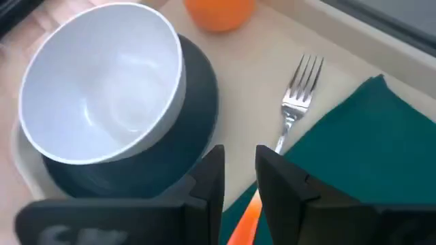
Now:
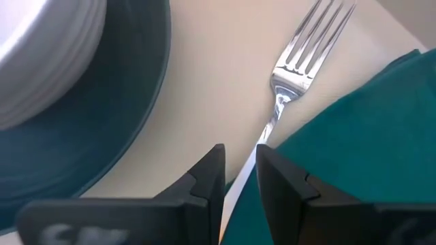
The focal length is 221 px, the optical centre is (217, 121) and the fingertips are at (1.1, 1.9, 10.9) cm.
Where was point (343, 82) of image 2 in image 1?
[329, 104]
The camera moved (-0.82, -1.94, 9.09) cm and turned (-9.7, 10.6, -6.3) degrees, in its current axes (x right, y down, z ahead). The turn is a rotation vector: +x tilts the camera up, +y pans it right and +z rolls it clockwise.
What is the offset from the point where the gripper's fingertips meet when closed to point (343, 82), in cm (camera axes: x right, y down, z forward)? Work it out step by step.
Same point in image 1: (329, 104)
Lens distortion: small
With the camera's turn undone = (329, 104) rotated by (9.7, -10.6, 6.3) degrees = (286, 78)
Shift in x = 286 - 343 = -57 px
Pixels from centre = 286 - 217 = 69 px
Depth = (focal length · move right - pixels from centre · move ahead) / shift = (221 · (-0.82) - 69 · 9.09) / (-57) = (-181.22 - 627.21) / (-57) = -808.43 / (-57) = 14.2 cm
Right of the camera = (x - centre x) · depth / focal length = (343 - 217) · 14.2 / 221 = 8.1 cm
Down from the camera = (y - centre y) · depth / focal length = (82 - 121) · 14.2 / 221 = -2.5 cm
From the fingertips = (right, down, depth) - fingertips = (8.1, -2.5, 14.2) - (1.1, 1.9, 10.9) = (7.0, -4.4, 3.3) cm
Between the fingers? no
